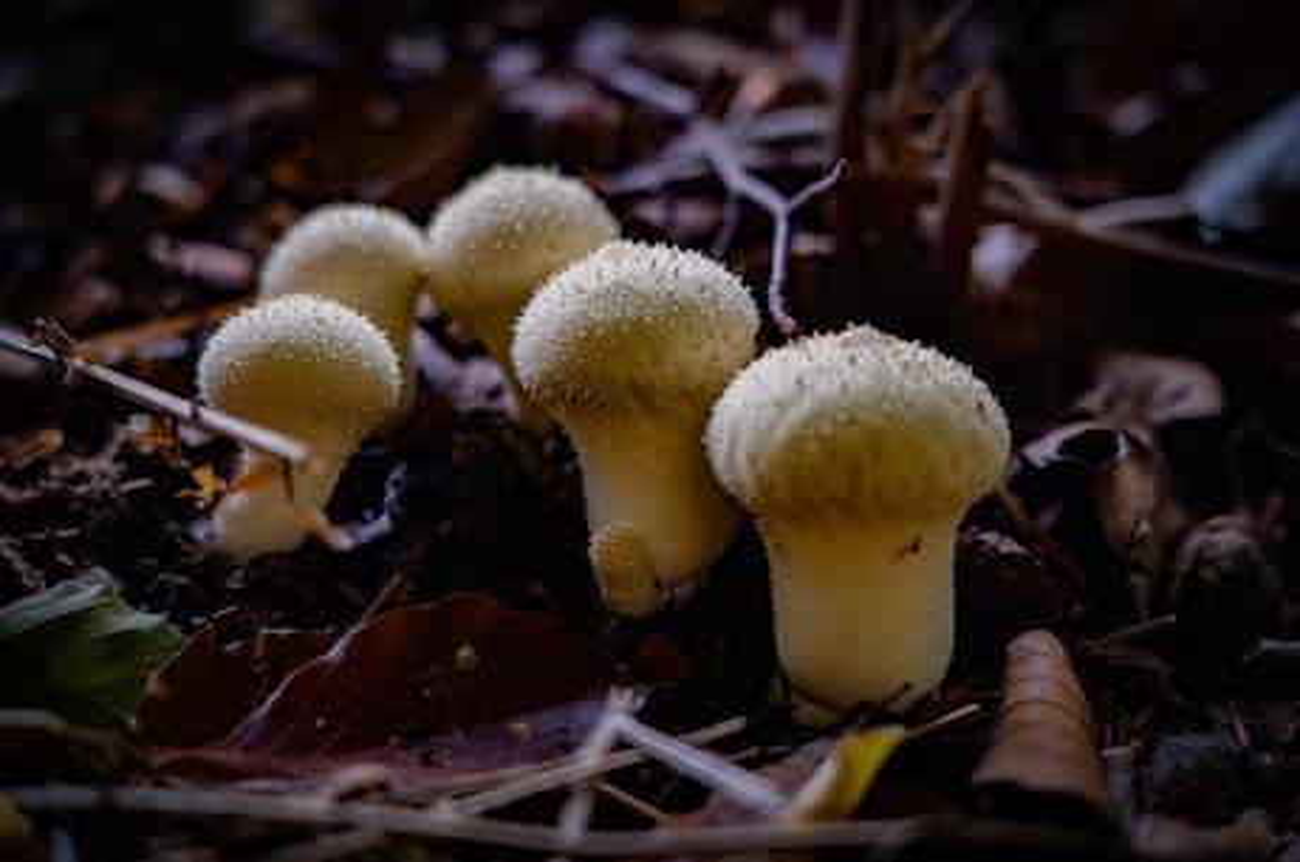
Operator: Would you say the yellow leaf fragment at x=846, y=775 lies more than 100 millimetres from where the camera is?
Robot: Yep
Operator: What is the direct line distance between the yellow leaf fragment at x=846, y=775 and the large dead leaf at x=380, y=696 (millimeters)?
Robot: Roughly 71 millimetres
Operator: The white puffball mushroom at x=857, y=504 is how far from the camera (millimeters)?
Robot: Roughly 249 millimetres
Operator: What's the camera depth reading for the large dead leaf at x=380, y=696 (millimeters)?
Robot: Roughly 264 millimetres
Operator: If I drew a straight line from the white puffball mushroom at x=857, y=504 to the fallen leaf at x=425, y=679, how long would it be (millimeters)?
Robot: Roughly 70 millimetres
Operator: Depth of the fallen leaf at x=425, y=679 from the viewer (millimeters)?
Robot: Roughly 267 millimetres
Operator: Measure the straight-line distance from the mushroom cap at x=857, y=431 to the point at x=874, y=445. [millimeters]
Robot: Roughly 3 millimetres
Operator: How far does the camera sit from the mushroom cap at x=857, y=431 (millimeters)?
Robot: Roughly 246 millimetres
